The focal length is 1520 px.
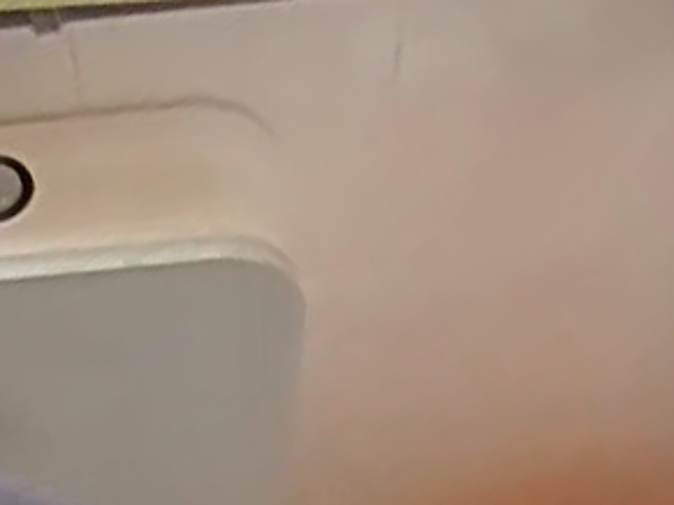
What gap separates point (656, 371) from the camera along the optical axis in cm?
134.6

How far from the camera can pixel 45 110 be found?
3.123 feet

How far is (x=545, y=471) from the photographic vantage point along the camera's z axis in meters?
1.450

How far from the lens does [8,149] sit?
935mm

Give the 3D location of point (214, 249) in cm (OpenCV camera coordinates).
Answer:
(-7.4, -0.2, 90.8)

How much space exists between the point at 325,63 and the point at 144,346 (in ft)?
0.720

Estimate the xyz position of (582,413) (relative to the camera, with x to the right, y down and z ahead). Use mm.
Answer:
(216, 143, 1388)

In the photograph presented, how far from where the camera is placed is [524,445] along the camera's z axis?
141.9 cm

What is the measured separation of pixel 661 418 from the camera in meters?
1.392

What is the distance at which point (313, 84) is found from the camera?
1014 millimetres

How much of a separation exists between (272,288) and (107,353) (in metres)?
0.111

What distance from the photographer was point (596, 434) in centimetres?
140.9

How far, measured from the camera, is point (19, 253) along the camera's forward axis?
2.954 ft

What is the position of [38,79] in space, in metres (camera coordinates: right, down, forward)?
(-0.183, -0.106, 0.920)
